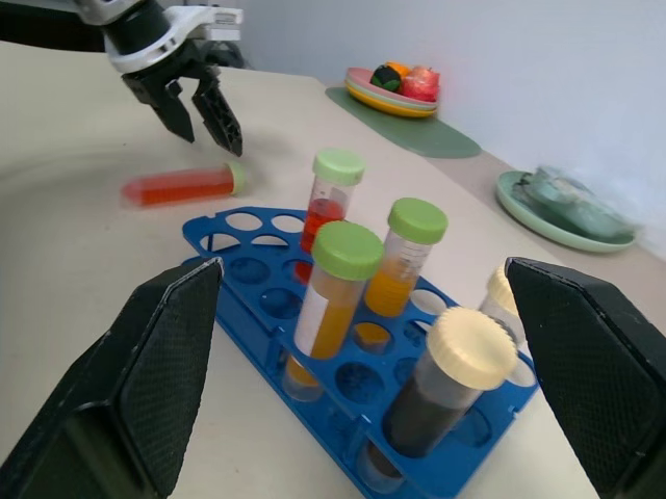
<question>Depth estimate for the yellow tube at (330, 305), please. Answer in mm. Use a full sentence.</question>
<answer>From the viewpoint of this photo, the yellow tube at (330, 305) is 207 mm away.</answer>
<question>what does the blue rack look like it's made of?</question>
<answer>plastic, by the look of it</answer>
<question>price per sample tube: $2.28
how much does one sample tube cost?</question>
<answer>one sample tube costs $2.28.</answer>
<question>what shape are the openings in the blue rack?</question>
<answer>the openings in the blue rack are round.</answer>
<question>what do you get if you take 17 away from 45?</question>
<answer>45 minus 17 is 28.</answer>
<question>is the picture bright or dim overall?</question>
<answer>bright overall</answer>
